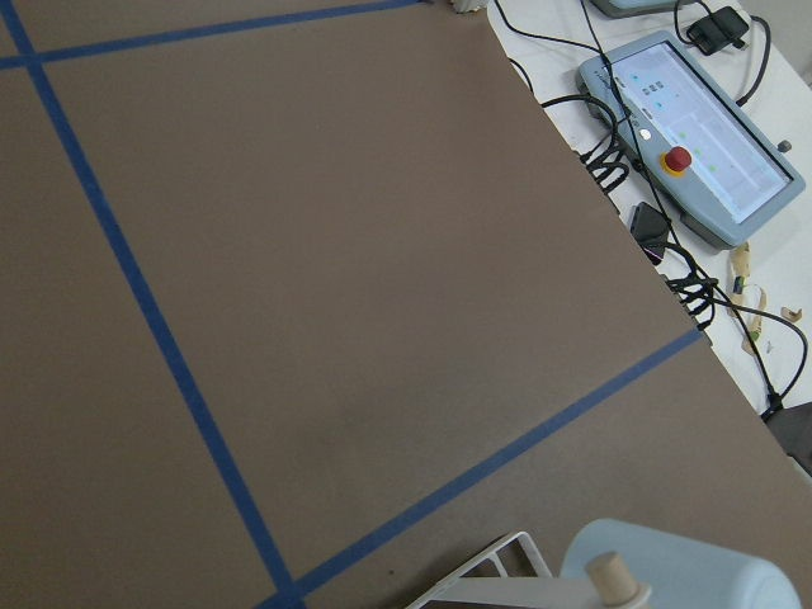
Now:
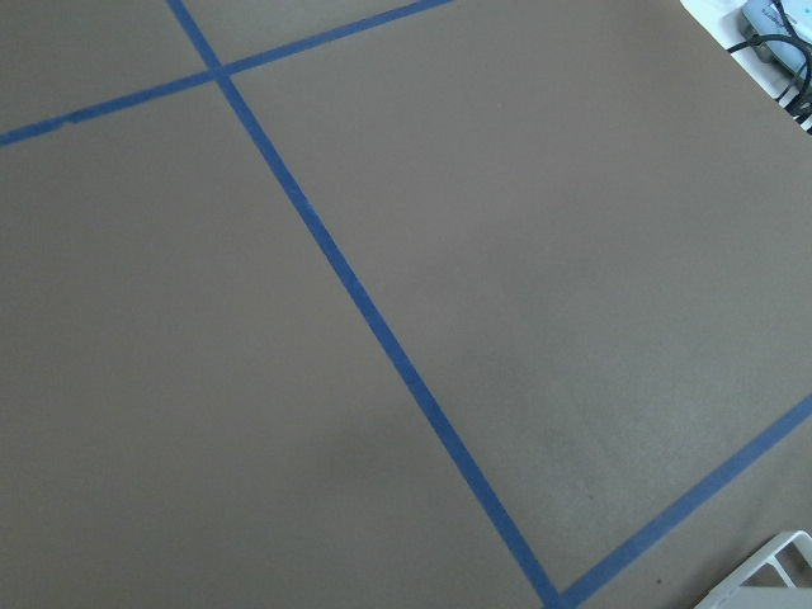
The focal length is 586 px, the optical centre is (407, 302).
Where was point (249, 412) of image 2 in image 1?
[3, 398]
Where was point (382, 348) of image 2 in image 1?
[157, 345]
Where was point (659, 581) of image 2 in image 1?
[390, 573]
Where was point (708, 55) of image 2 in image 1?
[520, 105]
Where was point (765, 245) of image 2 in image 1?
[542, 280]
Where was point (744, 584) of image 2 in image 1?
[464, 576]
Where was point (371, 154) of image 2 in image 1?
[179, 158]
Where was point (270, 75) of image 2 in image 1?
[87, 69]
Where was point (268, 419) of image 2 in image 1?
[23, 406]
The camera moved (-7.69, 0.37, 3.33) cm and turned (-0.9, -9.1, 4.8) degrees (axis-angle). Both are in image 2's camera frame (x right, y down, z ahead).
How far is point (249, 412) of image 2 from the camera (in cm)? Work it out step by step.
In image 1: (3, 398)
Lens distortion: small
Corrected for the turn = (3, 398) rotated by (0.9, 9.1, -4.8) degrees = (136, 407)
Disparity in x = 136 - 249 = -113 px
Pixels from centre = 136 - 407 = -271 px
Depth = (focal length * move right - pixels from centre * move ahead) / disparity = (586 * (-7.69) - (-271) * 3.33) / (-113) = (-4506.34 - (-902.43)) / (-113) = -3603.91 / (-113) = 31.9 cm
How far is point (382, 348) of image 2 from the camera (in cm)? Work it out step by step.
In image 1: (157, 345)
Lens distortion: small
Corrected for the turn = (157, 345) rotated by (0.9, 9.1, -4.8) degrees = (265, 350)
Disparity in x = 265 - 382 = -117 px
Pixels from centre = 265 - 407 = -142 px
Depth = (focal length * move right - pixels from centre * move ahead) / disparity = (586 * (-7.69) - (-142) * 3.33) / (-117) = (-4506.34 - (-472.86)) / (-117) = -4033.48 / (-117) = 34.5 cm
